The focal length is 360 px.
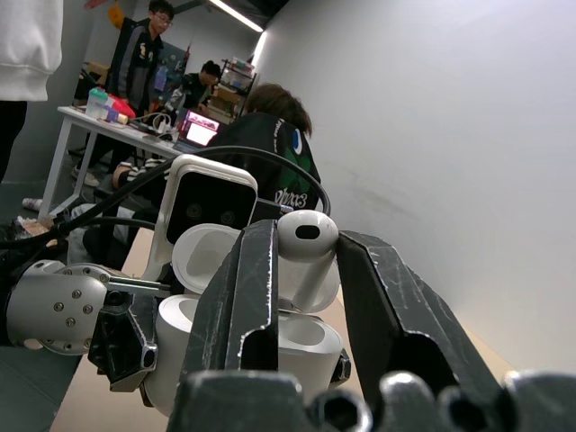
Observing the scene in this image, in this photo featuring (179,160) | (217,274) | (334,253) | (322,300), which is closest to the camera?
(217,274)

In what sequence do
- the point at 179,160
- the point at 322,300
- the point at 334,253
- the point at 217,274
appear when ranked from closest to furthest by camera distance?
the point at 217,274, the point at 334,253, the point at 322,300, the point at 179,160

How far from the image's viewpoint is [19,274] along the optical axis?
8.83 inches

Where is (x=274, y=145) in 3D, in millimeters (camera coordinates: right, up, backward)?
(-27, 226, -1146)

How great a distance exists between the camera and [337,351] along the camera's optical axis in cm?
11.6

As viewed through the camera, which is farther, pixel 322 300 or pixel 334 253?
pixel 322 300

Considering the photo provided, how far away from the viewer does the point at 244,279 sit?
67 mm

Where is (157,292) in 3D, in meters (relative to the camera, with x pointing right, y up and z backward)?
(-0.071, -0.043, -0.198)

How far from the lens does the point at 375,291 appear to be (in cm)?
6.9

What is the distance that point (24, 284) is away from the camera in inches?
8.64

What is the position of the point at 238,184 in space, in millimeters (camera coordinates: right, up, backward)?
(-24, 16, -191)

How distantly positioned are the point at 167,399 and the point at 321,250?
0.274 ft

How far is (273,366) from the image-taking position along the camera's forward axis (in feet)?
0.201

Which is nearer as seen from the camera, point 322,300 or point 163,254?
point 322,300

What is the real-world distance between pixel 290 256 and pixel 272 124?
1112 mm

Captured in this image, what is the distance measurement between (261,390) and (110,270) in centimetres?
22.1

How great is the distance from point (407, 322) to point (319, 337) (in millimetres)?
64

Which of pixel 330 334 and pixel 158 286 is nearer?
pixel 330 334

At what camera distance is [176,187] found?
7.21 inches

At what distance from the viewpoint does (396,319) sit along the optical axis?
62mm

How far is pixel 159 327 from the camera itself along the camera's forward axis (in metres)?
0.140

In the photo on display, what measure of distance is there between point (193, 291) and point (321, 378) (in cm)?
6.7

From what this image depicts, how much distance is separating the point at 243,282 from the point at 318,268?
5.0cm
